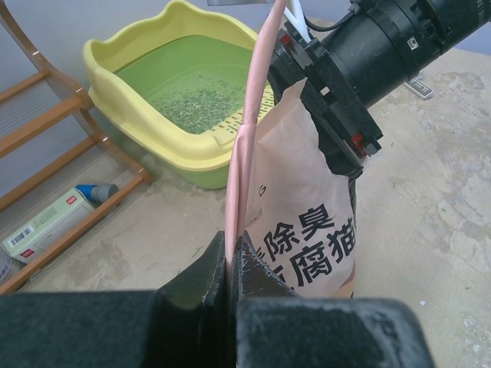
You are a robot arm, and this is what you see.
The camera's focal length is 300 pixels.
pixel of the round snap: Round snap not visible
